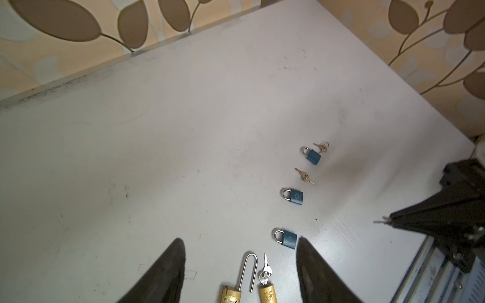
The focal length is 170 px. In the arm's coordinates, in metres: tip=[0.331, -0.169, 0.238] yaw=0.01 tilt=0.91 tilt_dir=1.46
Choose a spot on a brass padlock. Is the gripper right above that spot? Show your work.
Brass padlock: at (235, 292)
Going straight down, the gripper lands at: (221, 240)
Offset right in the image ≈ 0.023 m
Offset up in the image ≈ -0.068 m
Image right, in the arm's axes = (cos(yaw), sin(yaw)) = (cos(0.01), sin(0.01)) = (1.000, 0.010)
Image up, in the arm's axes = (-sin(yaw), cos(yaw)) = (-0.010, 1.000)
Move = offset right × image right + offset up × image up = 0.023 × (1.000, 0.010) + (-0.068) × (-0.010, 1.000) = (0.024, -0.068) m
Target = tip + move = (0.331, -0.169) + (0.024, -0.068) = (0.355, -0.237) m
Distance to move = √(0.024² + (-0.068)²) = 0.072 m
Lined up (within 0.02 m)? 0.072 ≥ 0.02, so no
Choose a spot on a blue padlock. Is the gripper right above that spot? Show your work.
Blue padlock: at (295, 196)
Going straight down, the gripper lands at: (221, 240)
Offset right in the image ≈ 0.142 m
Offset up in the image ≈ 0.073 m
Image right, in the arm's axes = (cos(yaw), sin(yaw)) = (cos(0.01), sin(0.01)) = (1.000, 0.010)
Image up, in the arm's axes = (-sin(yaw), cos(yaw)) = (-0.010, 1.000)
Move = offset right × image right + offset up × image up = 0.142 × (1.000, 0.010) + 0.073 × (-0.010, 1.000) = (0.141, 0.074) m
Target = tip + move = (0.331, -0.169) + (0.141, 0.074) = (0.472, -0.095) m
Distance to move = √(0.141² + 0.074²) = 0.159 m
Lined up (within 0.02 m)? 0.159 ≥ 0.02, so no
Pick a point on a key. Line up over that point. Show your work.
Key: at (305, 177)
Going straight down, the gripper lands at: (221, 240)
Offset right in the image ≈ 0.173 m
Offset up in the image ≈ 0.111 m
Image right, in the arm's axes = (cos(yaw), sin(yaw)) = (cos(0.01), sin(0.01)) = (1.000, 0.010)
Image up, in the arm's axes = (-sin(yaw), cos(yaw)) = (-0.010, 1.000)
Move = offset right × image right + offset up × image up = 0.173 × (1.000, 0.010) + 0.111 × (-0.010, 1.000) = (0.172, 0.113) m
Target = tip + move = (0.331, -0.169) + (0.172, 0.113) = (0.503, -0.056) m
Distance to move = √(0.172² + 0.113²) = 0.206 m
Lined up before the move (within 0.02 m)? 0.206 ≥ 0.02, so no
